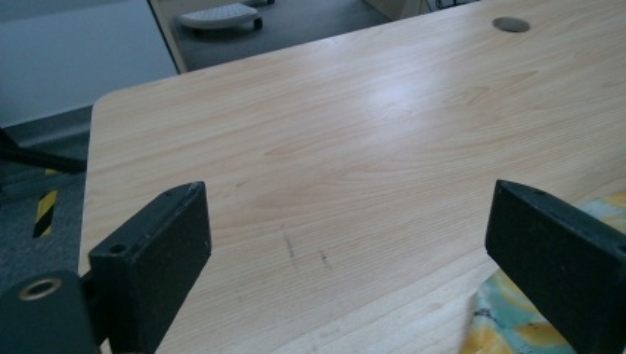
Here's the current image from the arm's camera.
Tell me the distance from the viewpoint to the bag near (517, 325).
Looks like 186 mm.
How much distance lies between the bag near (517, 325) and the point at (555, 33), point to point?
Roughly 419 mm in a straight line.
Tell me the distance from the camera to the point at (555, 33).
Its depth is about 423 mm.
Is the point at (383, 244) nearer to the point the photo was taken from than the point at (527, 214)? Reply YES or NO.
NO
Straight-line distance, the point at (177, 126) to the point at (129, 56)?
Around 1052 mm.
